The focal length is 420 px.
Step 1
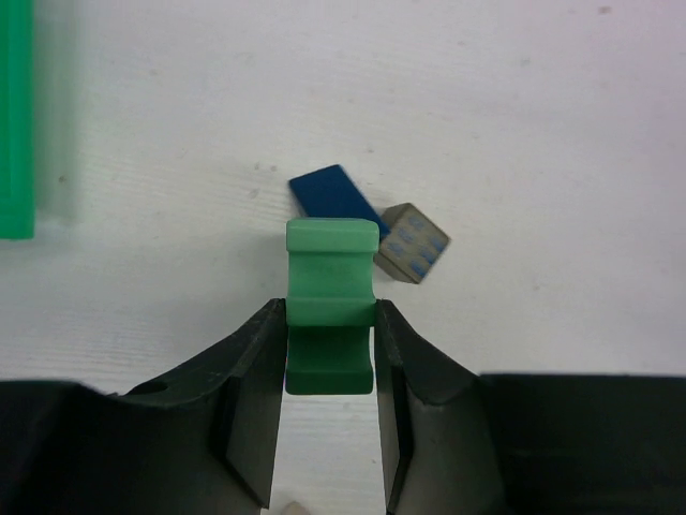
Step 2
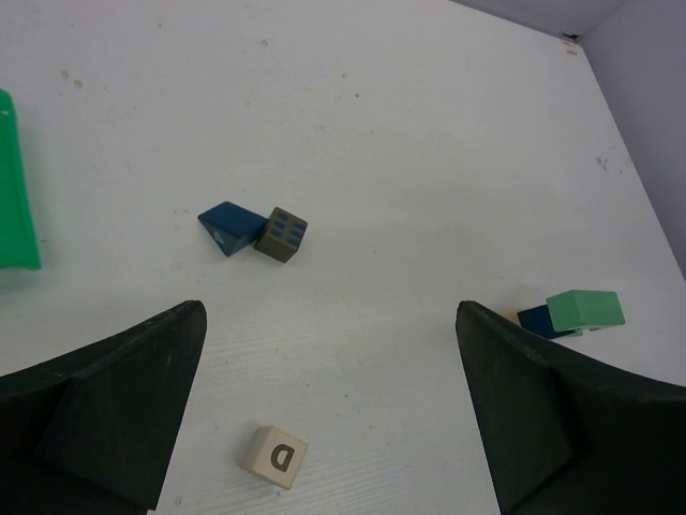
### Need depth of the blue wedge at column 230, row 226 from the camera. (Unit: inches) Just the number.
12.1

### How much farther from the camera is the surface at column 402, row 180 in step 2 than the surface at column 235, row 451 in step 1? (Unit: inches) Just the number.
14.3

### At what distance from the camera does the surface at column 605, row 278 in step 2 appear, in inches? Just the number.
22.3

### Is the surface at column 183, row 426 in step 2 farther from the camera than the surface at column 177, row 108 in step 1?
Yes

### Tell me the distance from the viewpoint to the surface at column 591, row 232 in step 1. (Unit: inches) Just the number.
10.4

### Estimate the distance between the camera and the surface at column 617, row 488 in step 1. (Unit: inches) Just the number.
1.1

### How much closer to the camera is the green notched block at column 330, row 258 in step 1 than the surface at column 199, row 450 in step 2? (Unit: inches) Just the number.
5.2

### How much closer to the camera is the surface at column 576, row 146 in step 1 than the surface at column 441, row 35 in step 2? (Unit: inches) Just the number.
12.3

